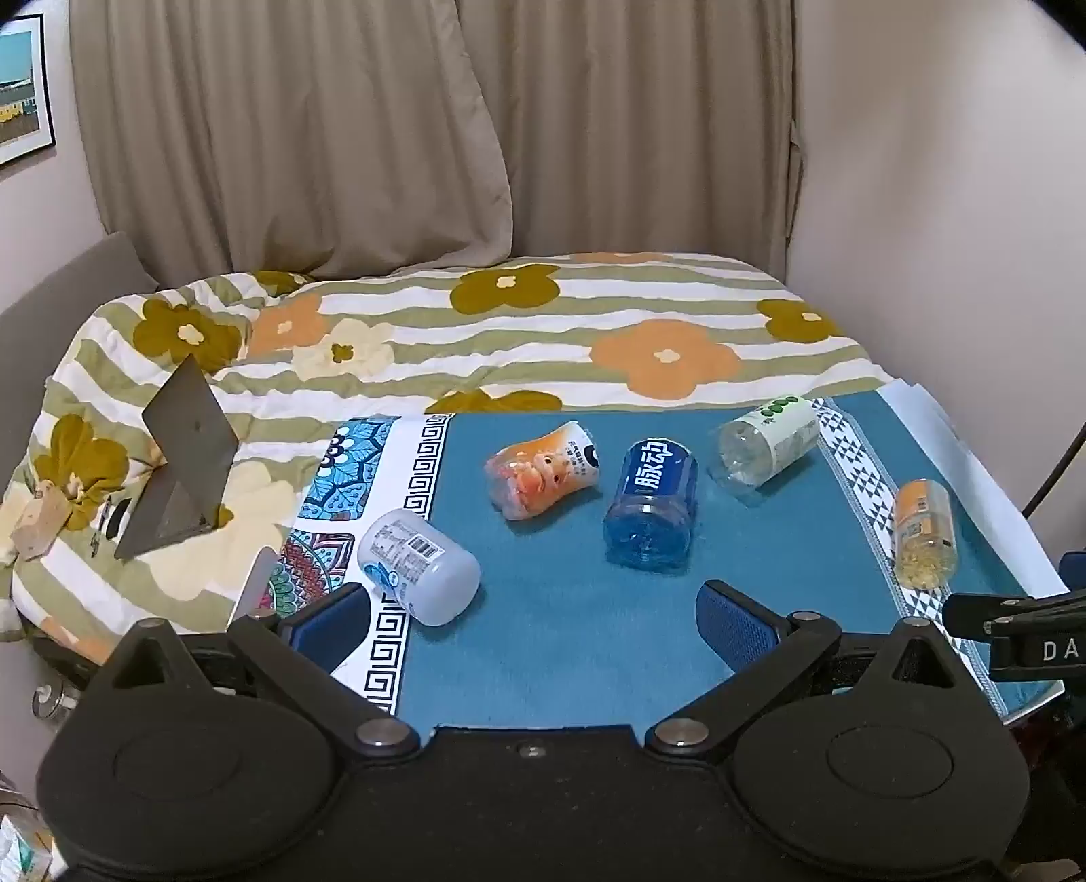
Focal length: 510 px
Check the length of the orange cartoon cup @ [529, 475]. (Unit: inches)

3.7 in.

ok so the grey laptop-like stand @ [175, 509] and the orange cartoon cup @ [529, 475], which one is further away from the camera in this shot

The grey laptop-like stand.

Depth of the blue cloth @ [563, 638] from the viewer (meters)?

0.344 m.

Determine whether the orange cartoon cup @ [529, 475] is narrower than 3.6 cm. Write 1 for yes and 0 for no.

0

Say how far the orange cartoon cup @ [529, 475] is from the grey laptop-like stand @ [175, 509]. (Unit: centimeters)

67.3 cm.

